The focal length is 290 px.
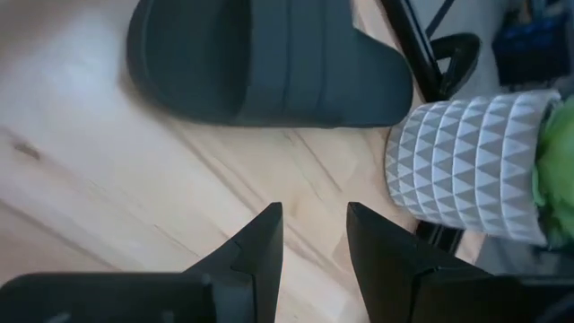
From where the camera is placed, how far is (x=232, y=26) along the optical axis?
0.16 metres

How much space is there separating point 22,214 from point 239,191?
116 millimetres

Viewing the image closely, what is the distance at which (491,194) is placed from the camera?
234 millimetres

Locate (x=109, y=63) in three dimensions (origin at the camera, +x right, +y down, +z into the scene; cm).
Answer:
(-9.7, -5.4, 15.7)

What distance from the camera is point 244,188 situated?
0.21 m

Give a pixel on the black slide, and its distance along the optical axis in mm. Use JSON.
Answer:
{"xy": [269, 63], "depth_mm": 159}

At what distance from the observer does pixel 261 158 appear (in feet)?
0.72

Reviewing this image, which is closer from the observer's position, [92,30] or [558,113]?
[92,30]

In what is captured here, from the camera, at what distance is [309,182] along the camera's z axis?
0.817ft

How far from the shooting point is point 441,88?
0.34 metres

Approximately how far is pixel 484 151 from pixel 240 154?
0.640 ft

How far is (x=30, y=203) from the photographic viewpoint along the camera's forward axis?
14.0 centimetres

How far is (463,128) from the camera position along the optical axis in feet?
0.83

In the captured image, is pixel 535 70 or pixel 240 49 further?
pixel 535 70

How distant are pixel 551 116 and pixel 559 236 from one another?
103 mm

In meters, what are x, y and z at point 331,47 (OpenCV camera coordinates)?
(0.026, -0.070, 0.177)

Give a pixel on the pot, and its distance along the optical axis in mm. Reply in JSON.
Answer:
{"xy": [471, 165], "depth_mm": 242}

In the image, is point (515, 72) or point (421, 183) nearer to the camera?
point (421, 183)

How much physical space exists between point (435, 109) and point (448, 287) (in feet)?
0.91
